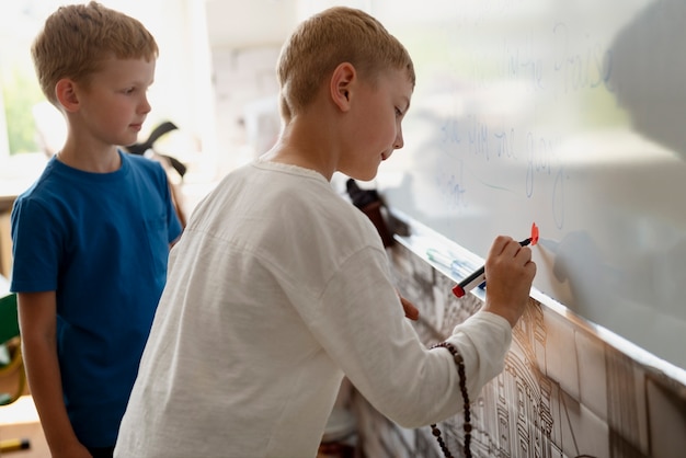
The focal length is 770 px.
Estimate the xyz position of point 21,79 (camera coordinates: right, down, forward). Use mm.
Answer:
(-1411, -656, 3377)

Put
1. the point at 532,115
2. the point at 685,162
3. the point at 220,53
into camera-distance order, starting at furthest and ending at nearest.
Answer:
the point at 220,53 > the point at 532,115 > the point at 685,162

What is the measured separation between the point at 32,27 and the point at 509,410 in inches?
113

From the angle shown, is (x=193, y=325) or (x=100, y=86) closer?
(x=193, y=325)

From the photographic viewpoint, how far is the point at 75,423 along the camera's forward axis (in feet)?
4.12

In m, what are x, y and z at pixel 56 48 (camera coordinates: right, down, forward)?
(-0.47, -0.30, 1.27)

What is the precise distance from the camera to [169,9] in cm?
335

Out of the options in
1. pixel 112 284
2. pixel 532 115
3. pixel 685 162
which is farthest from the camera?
pixel 112 284

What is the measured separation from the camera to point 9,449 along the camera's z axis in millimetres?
2830

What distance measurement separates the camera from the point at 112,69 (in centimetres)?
128

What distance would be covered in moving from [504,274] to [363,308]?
24 cm

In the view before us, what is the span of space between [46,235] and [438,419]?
69cm

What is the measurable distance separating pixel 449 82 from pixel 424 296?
496 millimetres

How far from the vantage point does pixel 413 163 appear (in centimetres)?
156

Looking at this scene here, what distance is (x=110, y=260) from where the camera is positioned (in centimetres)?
126

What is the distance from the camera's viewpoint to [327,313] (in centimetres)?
78

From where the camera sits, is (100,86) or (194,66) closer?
(100,86)

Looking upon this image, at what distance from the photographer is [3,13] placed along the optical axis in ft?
10.8

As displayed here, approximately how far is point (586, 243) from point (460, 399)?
256mm

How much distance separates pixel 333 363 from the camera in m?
0.86

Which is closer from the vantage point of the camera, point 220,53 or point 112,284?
point 112,284

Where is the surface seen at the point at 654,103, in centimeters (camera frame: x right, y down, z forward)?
(31, -13, 77)

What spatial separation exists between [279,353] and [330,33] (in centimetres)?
38
